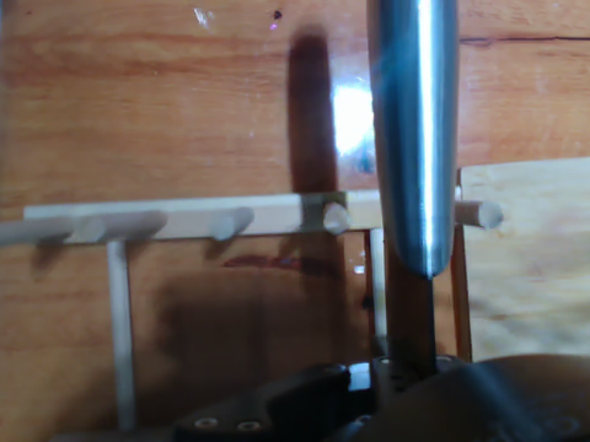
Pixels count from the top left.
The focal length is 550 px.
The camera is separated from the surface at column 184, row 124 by 28.7cm.
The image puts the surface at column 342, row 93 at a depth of 28.7cm.
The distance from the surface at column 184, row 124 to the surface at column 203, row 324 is 10.4cm.
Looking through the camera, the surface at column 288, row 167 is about 28.8cm away.
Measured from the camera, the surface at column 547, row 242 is 27.2cm away.
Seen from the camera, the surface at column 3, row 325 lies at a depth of 28.9cm.
